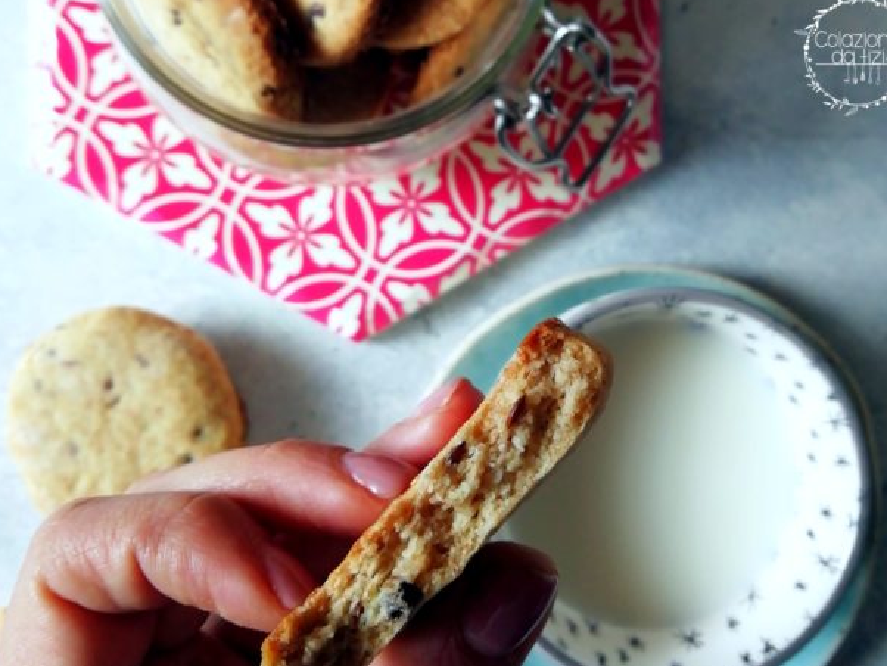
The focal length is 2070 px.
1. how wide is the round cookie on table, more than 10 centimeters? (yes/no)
No.
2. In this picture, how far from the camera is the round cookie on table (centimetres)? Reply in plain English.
Roughly 57.3 centimeters.
